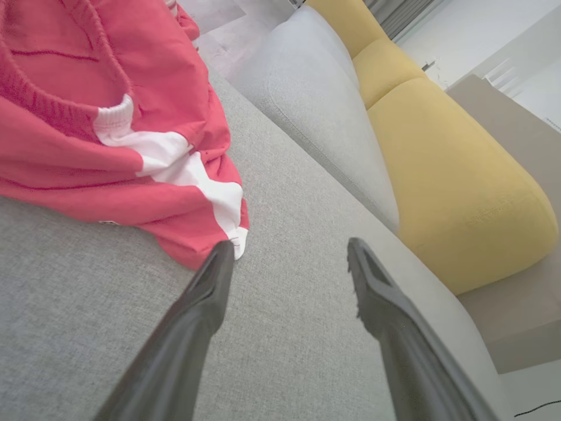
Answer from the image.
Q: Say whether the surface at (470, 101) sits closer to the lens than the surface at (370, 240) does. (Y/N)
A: N.
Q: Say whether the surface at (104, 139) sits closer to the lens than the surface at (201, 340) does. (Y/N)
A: N.
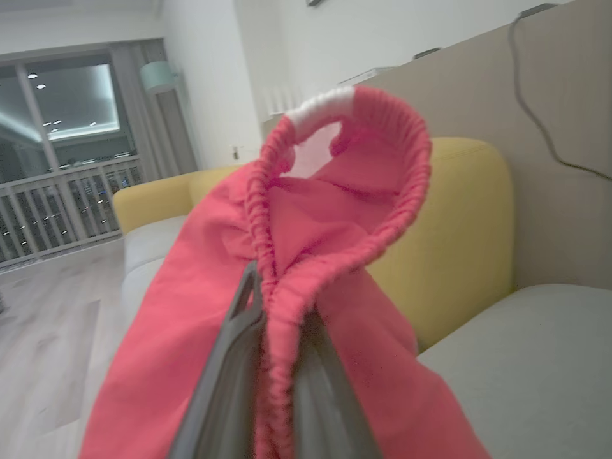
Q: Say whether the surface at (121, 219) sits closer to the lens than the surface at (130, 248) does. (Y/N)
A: N.
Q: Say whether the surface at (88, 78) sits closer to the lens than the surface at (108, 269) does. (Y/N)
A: N.
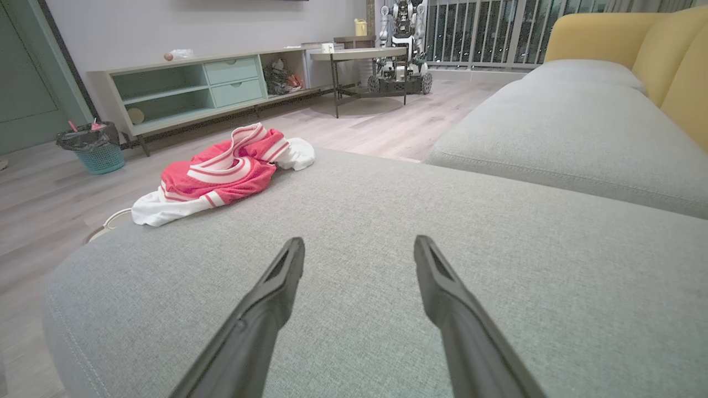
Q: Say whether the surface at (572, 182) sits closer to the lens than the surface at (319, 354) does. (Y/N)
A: N.
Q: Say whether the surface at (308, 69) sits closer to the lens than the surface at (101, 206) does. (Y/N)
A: N.
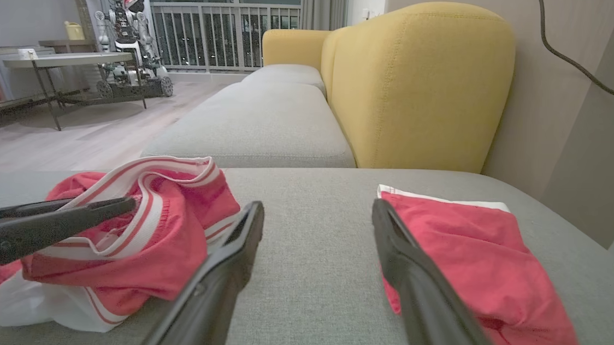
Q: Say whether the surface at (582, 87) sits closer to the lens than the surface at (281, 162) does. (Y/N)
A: Y.
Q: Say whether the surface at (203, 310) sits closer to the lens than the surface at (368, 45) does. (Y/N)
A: Y.
